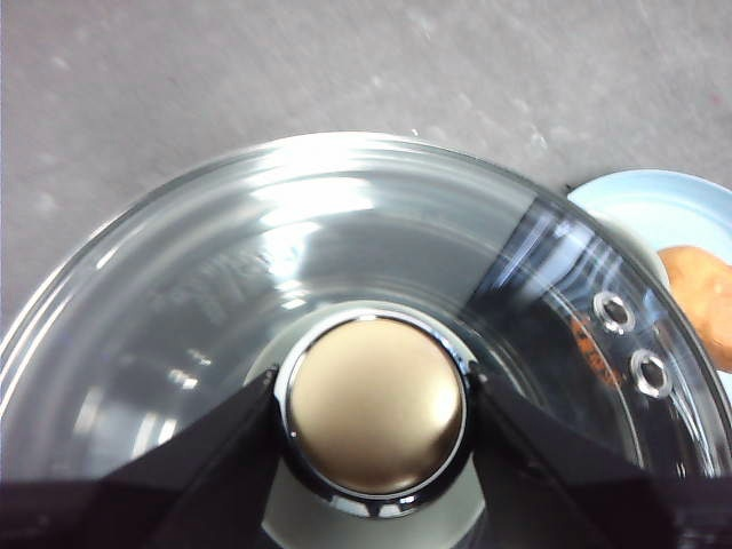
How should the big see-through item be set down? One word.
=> Gently
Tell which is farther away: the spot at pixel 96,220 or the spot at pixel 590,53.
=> the spot at pixel 590,53
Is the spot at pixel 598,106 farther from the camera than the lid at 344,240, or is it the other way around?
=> the spot at pixel 598,106
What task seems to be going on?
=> moving a glass lid by its knob
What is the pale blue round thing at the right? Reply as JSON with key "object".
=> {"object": "plate"}
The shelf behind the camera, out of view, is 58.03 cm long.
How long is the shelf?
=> 58.03 cm
